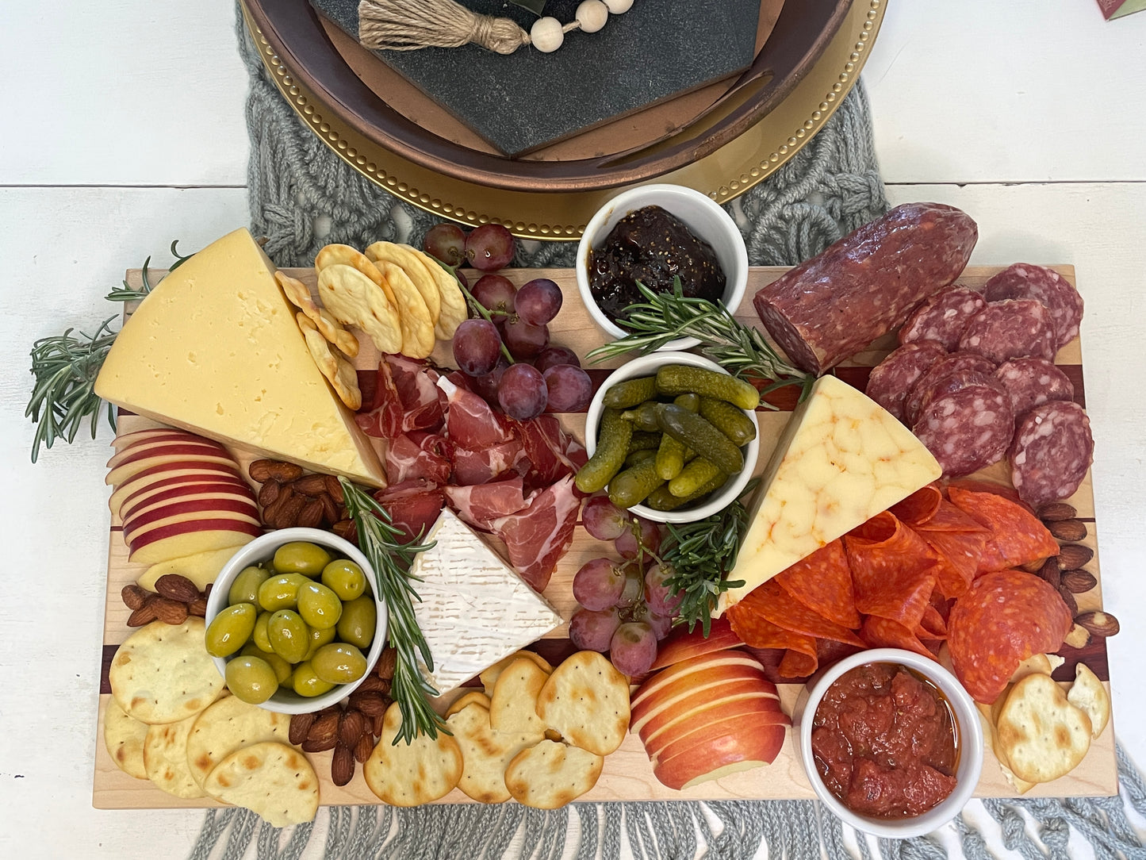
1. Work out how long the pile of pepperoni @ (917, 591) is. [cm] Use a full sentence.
The physical length of the pile of pepperoni @ (917, 591) comes to roughly 15.0 centimetres.
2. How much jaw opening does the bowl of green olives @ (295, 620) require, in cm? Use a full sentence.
For the bowl of green olives @ (295, 620), the width is 7.9 centimetres.
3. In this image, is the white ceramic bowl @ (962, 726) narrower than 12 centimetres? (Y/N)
Y
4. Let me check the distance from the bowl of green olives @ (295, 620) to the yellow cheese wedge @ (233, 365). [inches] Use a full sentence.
The segment joining the bowl of green olives @ (295, 620) and the yellow cheese wedge @ (233, 365) has a length of 4.6 inches.
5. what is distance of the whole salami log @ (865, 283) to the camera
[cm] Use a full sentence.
The whole salami log @ (865, 283) has a depth from the camera of 48.3 centimetres.
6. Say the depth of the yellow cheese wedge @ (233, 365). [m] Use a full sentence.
The yellow cheese wedge @ (233, 365) sits 0.487 metres from the camera.
